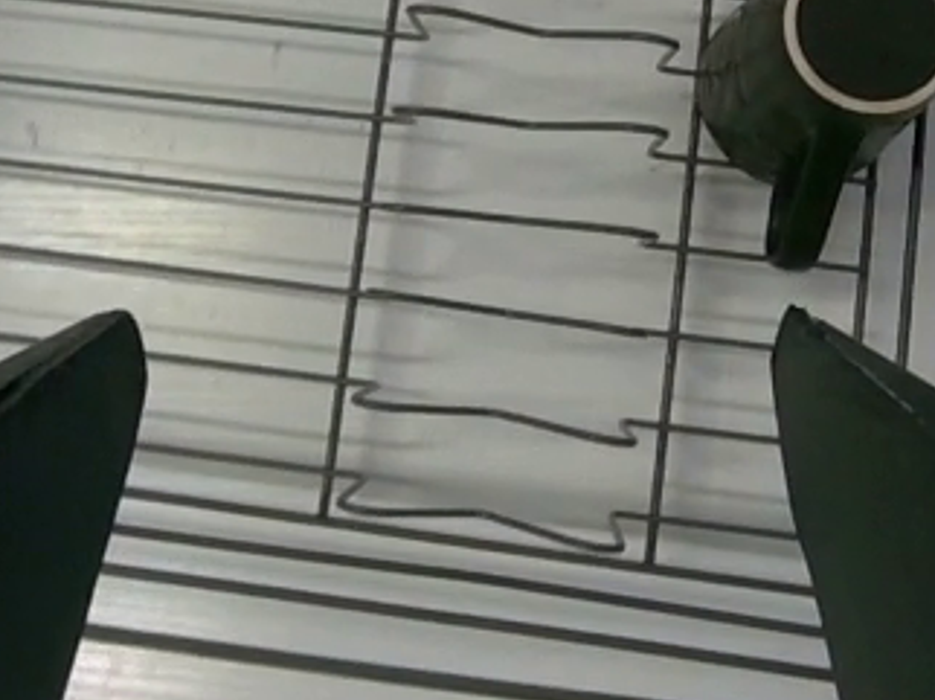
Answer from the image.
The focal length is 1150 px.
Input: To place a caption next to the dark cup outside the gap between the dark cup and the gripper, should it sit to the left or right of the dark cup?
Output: Right.
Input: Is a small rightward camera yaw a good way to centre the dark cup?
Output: Yes.
